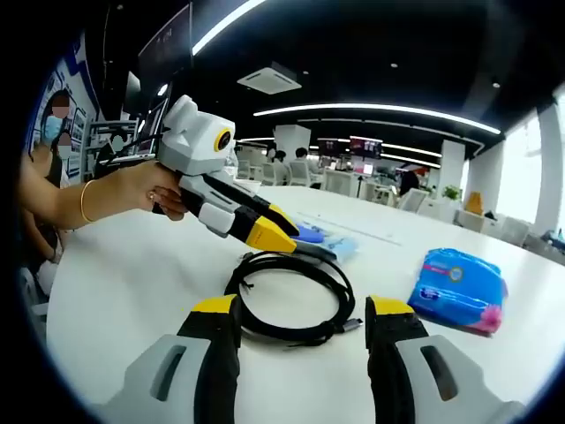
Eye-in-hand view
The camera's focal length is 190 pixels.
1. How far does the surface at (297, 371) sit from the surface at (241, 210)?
136 mm
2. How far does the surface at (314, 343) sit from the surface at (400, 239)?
386 mm
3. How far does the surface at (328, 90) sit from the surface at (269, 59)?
1353 mm
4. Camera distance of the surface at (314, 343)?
126 mm
